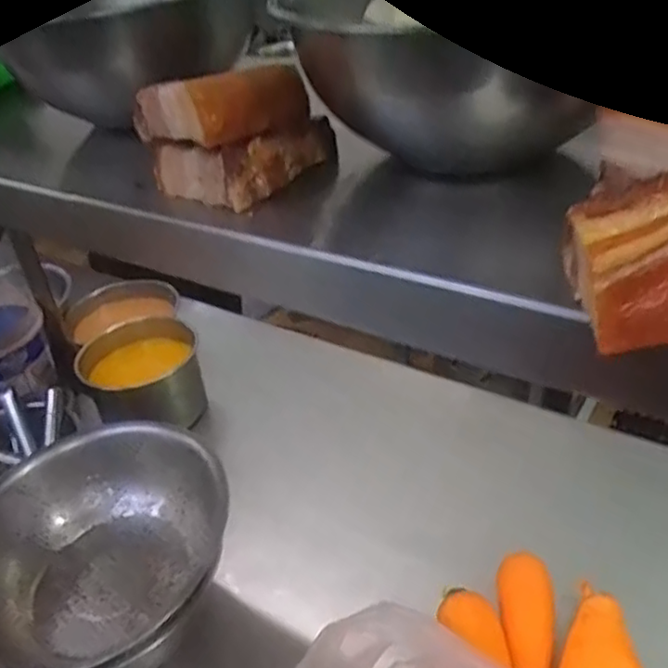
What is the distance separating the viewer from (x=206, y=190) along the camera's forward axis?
29.9 centimetres

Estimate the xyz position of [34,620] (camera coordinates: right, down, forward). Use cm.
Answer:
(-27.6, 26.4, 62.7)

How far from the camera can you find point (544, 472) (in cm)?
80.8

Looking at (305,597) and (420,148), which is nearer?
(420,148)

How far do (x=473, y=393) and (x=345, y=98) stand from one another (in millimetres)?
611

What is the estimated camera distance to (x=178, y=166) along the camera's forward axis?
0.307 metres

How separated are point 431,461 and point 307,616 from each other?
23.0cm

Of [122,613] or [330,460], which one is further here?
[330,460]

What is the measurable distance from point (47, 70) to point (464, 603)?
1.721 ft

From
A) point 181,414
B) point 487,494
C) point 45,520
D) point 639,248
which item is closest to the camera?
point 639,248

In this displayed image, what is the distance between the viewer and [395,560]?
2.364 ft

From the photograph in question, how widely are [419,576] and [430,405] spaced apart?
21.2 cm

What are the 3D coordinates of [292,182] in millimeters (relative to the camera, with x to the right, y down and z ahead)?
(-19, -70, 313)

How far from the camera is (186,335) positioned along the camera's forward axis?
0.949 m

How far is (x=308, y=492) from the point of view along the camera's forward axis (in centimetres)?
76.0

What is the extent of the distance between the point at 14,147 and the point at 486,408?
59.0cm

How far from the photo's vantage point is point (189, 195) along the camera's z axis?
0.307 metres

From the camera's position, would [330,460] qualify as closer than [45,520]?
No

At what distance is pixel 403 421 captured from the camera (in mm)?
827

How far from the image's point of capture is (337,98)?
0.958 ft

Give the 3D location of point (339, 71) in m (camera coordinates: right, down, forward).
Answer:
(0.002, -0.108, 0.281)

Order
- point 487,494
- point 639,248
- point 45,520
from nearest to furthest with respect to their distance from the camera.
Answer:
point 639,248 < point 45,520 < point 487,494

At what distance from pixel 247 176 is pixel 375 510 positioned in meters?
0.542
